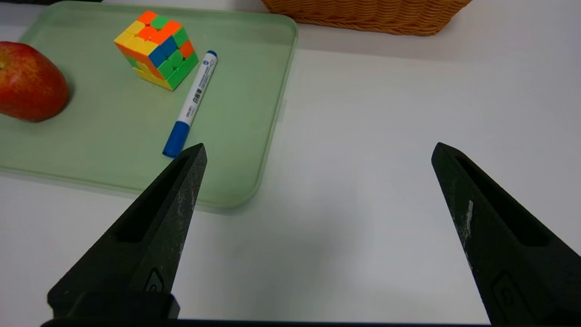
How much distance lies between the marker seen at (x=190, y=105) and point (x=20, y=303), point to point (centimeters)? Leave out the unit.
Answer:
23.5
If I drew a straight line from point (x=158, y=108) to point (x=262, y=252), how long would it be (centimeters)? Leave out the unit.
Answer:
20.6
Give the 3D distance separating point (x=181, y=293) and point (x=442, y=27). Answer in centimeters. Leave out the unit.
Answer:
39.8
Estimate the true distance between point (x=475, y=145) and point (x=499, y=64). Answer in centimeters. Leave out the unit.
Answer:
11.9
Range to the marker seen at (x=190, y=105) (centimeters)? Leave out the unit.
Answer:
31.9
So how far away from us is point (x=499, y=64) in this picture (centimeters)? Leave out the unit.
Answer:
33.6
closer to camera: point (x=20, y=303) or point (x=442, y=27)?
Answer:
point (x=20, y=303)
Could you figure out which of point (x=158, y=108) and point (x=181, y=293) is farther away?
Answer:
point (x=158, y=108)
